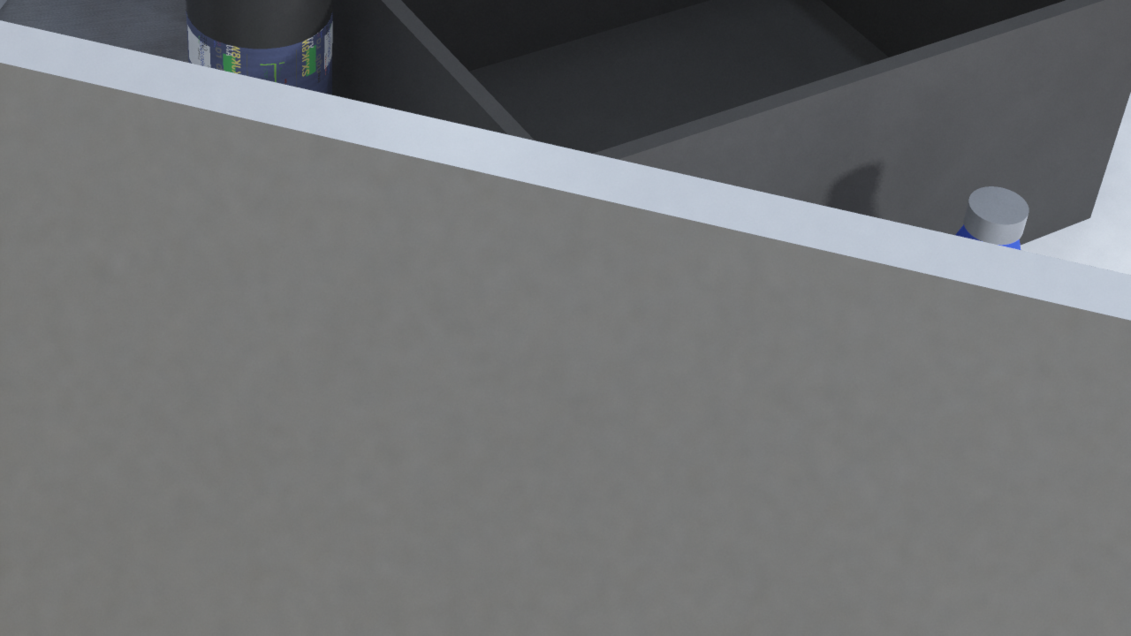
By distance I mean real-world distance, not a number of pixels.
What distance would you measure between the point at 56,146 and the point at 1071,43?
668 mm

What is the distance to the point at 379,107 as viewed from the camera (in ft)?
2.061

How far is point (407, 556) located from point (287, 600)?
0.060 meters

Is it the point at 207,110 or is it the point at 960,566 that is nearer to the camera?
the point at 207,110

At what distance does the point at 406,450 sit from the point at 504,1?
0.659m

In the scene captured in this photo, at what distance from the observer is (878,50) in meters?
1.381

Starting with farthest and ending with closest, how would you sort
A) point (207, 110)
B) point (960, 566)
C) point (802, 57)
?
point (802, 57) > point (960, 566) > point (207, 110)

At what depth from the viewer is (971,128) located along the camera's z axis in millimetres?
1144

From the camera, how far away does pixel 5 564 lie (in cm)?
78.9

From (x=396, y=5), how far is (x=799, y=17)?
407 mm

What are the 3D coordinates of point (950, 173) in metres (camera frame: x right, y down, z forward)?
(0.212, -0.080, 1.159)

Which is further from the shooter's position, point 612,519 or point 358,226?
point 612,519

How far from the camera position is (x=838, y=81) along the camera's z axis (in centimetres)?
106.0

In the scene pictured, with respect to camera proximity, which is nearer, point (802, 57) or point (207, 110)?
point (207, 110)

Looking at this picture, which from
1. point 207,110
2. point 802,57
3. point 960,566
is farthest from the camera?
point 802,57

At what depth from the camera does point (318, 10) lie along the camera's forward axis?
42.54 inches

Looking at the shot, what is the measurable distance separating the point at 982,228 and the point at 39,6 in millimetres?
632

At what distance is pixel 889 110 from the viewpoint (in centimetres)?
109.2

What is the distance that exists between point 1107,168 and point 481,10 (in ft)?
1.318

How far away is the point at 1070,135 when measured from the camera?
120.2cm

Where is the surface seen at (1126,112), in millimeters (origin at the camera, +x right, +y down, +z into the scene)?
(361, -132, 1357)

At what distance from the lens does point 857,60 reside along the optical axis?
137.1 centimetres

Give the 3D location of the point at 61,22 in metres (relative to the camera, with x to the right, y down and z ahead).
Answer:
(-0.316, -0.185, 1.320)
